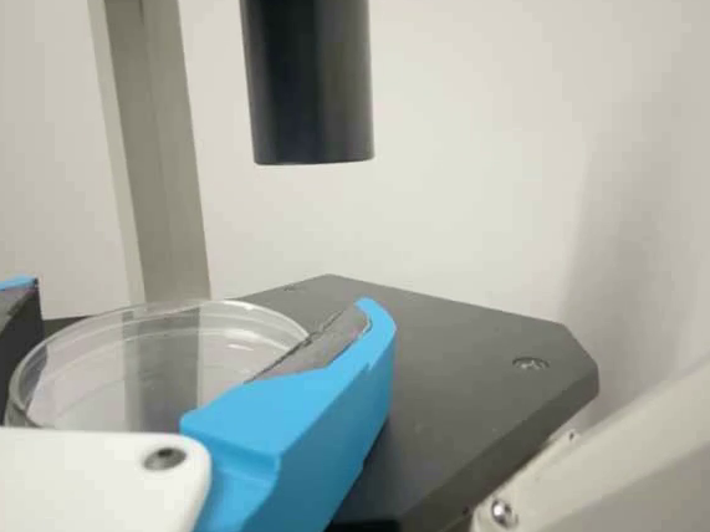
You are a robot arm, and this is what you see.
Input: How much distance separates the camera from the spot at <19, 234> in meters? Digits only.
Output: 1.066
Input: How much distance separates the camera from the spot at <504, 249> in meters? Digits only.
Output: 0.498
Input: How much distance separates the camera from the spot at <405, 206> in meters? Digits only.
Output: 0.539
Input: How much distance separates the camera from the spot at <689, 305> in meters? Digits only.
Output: 0.437
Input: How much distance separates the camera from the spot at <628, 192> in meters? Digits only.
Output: 0.431
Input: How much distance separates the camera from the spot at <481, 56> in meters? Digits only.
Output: 0.460
